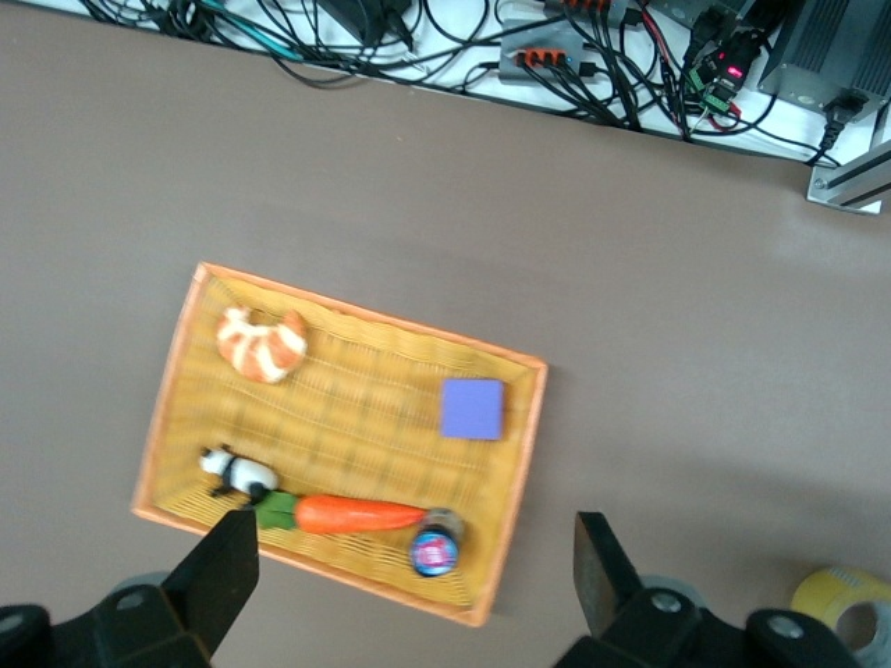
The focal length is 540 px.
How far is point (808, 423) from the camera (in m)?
0.606
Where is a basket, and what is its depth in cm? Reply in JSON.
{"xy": [348, 427], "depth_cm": 62.7}
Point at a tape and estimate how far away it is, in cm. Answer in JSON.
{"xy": [827, 592], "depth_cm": 56.4}
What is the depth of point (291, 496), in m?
0.604
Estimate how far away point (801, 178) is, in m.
0.622
